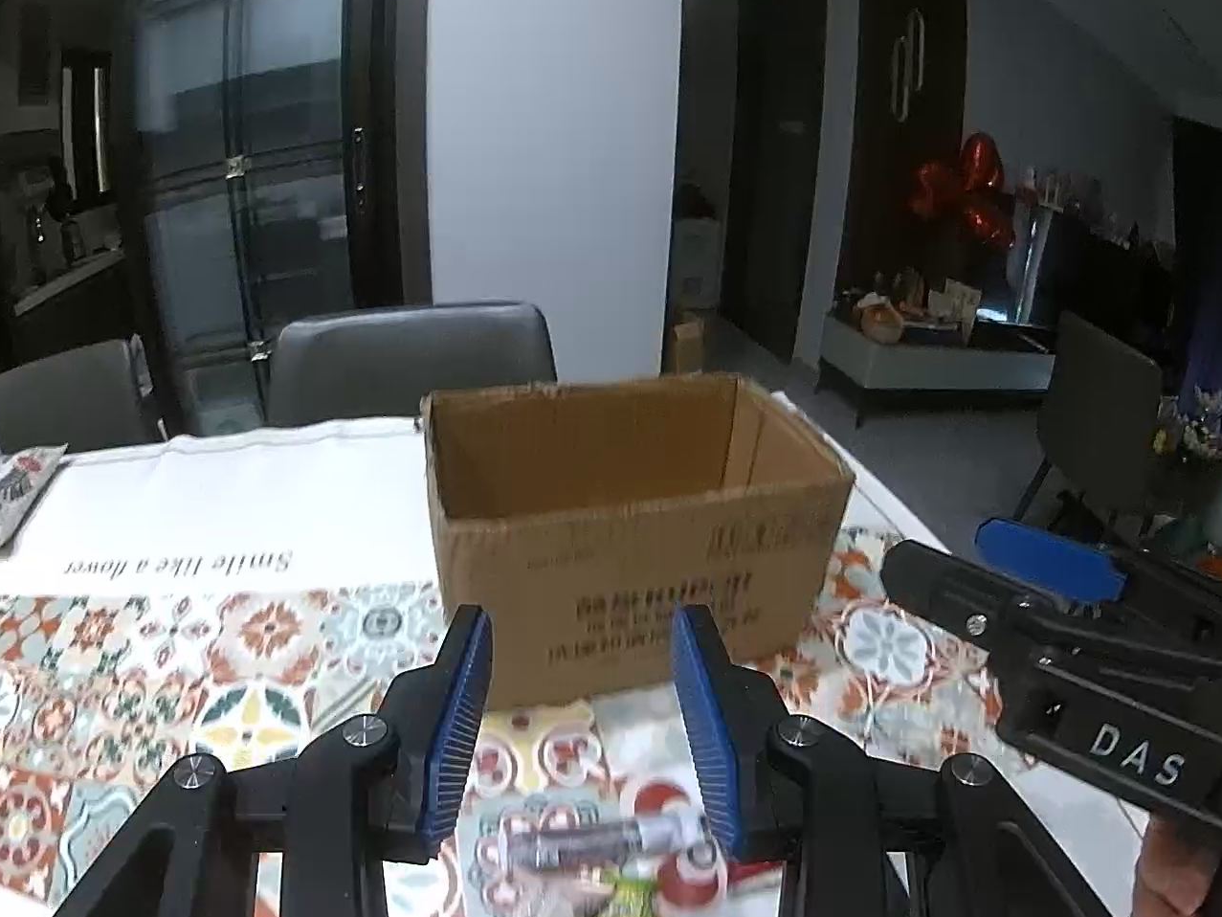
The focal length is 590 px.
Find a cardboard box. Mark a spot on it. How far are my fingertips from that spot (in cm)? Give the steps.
Where the fingertips would meet: at (580, 625), depth ~ 13.1 cm
Cardboard box: at (596, 566), depth ~ 29.0 cm
Forward = object depth - fingertip depth = 29.0 - 13.1 = 15.9 cm
Right of the fingertips ~ 0.8 cm
Down from the fingertips ~ 1.2 cm
Straight-line distance = sqrt(forward**2 + right**2 + down**2) = sqrt(15.9**2 + 0.8**2 + 1.2**2) = 16.0 cm
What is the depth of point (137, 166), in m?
1.050
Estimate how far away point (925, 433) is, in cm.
229.1
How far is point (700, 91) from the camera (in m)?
2.997
